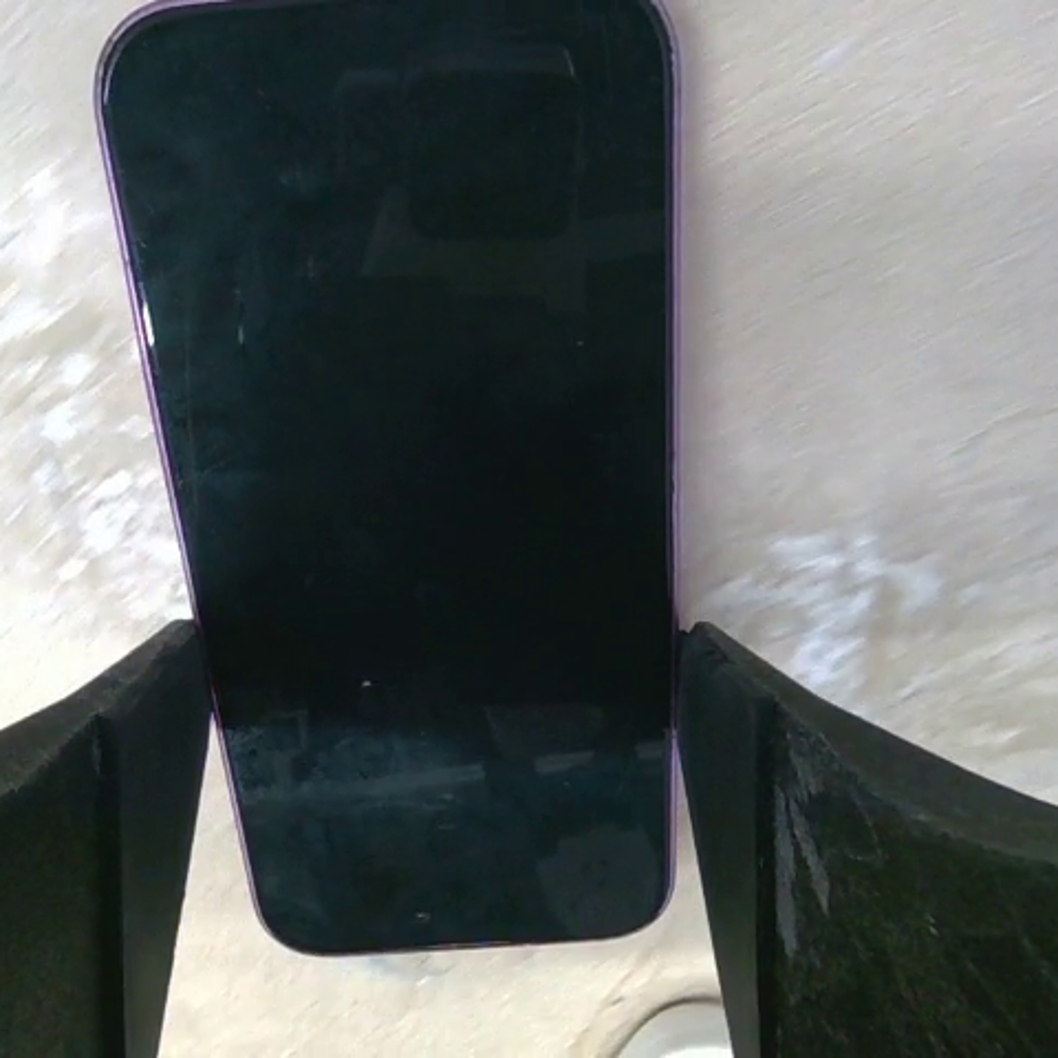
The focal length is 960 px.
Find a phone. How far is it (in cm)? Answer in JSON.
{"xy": [389, 159], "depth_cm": 12.1}
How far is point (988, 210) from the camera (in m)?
0.126
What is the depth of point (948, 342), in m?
0.133
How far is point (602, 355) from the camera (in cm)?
13.0
